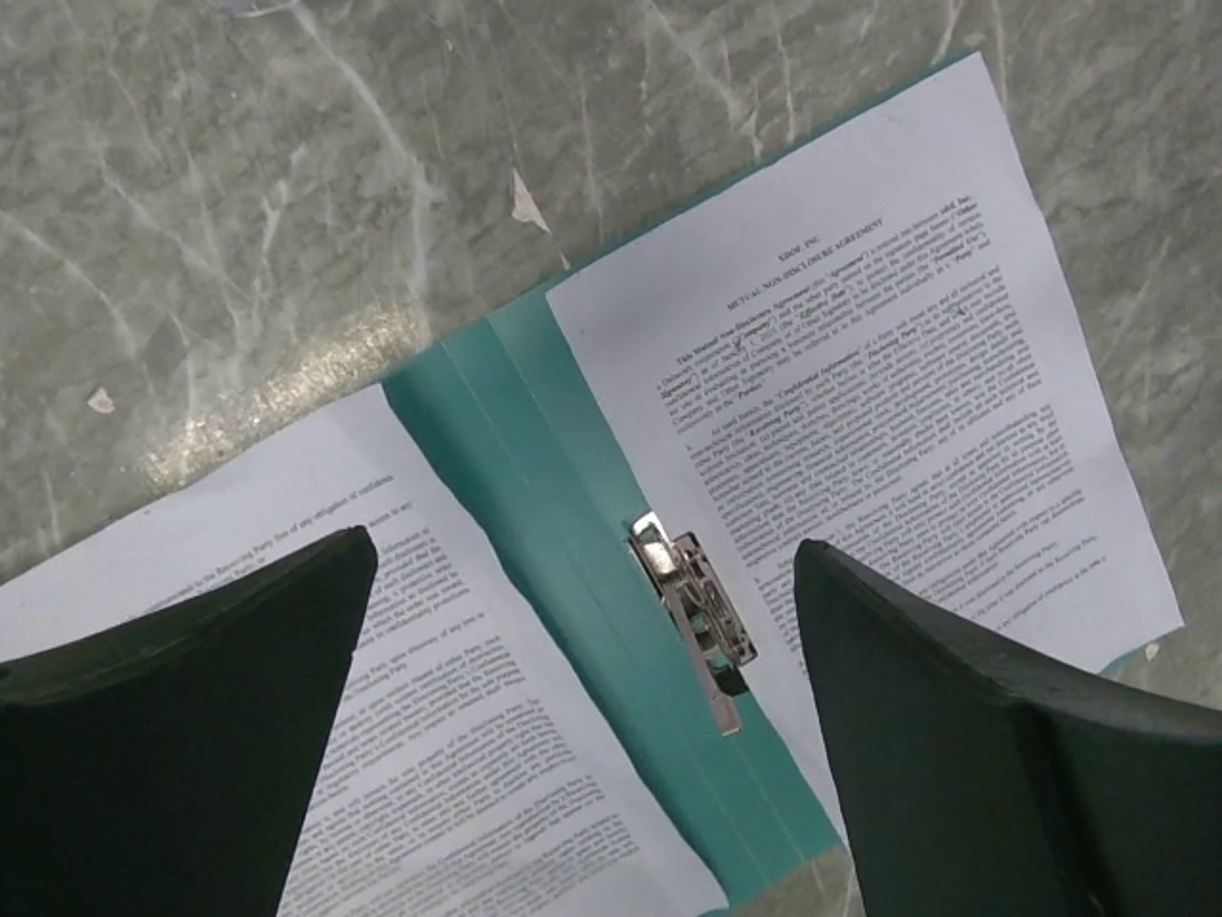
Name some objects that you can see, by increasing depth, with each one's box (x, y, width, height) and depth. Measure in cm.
- green folder: [384, 275, 454, 631], 30.2 cm
- white printed paper: [548, 55, 634, 780], 31.9 cm
- silver metal clip: [628, 512, 130, 224], 32.3 cm
- white printed paper: [0, 390, 726, 527], 32.6 cm

